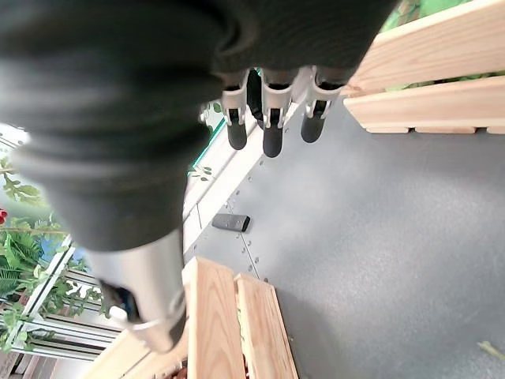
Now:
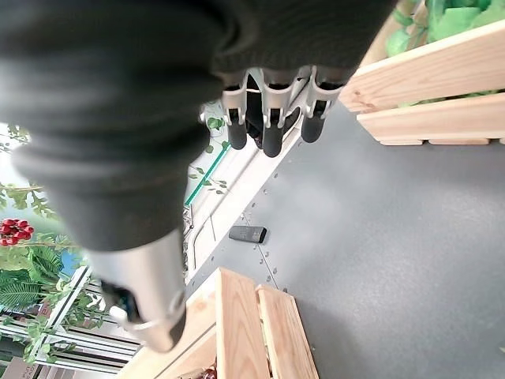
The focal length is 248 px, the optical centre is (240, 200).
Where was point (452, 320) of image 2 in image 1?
[430, 313]
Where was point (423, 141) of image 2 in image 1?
[409, 129]
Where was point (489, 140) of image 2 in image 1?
[476, 129]
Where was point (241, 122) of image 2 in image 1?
on the gripper
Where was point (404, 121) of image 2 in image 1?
[391, 106]
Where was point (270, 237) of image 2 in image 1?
[253, 225]
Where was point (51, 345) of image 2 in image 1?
[28, 333]
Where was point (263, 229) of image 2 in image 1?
[247, 217]
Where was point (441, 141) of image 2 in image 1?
[427, 129]
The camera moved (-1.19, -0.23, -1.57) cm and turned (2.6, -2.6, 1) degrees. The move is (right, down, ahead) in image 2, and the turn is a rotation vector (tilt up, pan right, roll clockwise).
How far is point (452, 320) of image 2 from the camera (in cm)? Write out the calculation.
In image 1: (430, 313)
Lens distortion: small
Without the rotation = (430, 313) rotated by (-2.6, 2.6, -1) degrees = (455, 328)
Shift in y = 328 - 320 = 8 px, too small to triangulate
Estimated depth ≈ 22.0 cm
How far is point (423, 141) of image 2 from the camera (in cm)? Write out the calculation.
In image 1: (409, 129)
Lens distortion: small
Without the rotation = (409, 129) rotated by (-2.6, 2.6, -1) degrees = (423, 136)
Shift in y = 136 - 141 = -5 px, too small to triangulate
Estimated depth ≈ 31.7 cm
